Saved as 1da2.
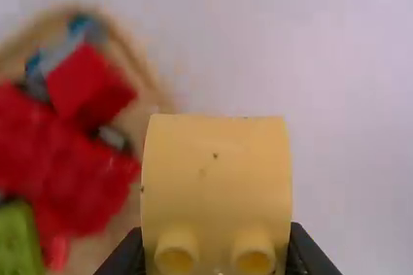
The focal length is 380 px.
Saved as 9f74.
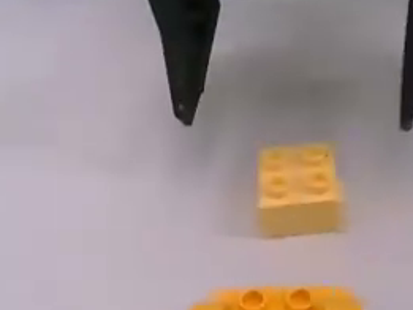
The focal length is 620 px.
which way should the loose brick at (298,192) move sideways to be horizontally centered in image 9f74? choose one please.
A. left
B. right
A
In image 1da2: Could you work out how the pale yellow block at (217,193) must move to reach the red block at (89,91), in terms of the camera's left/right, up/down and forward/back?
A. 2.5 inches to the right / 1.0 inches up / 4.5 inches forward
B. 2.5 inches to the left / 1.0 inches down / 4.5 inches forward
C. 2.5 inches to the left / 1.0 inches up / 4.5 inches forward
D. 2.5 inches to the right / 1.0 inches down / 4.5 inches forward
C
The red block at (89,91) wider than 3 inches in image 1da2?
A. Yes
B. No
B
